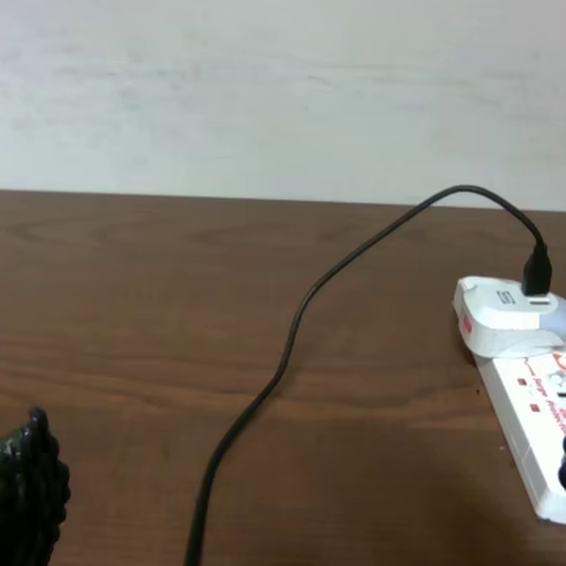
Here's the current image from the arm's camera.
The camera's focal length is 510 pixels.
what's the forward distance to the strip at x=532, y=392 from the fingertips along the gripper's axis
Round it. Close to 7 inches.
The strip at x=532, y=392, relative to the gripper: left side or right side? Hmm, right.
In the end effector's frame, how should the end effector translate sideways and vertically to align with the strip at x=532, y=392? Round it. It's 5 inches to the right and 5 inches down.
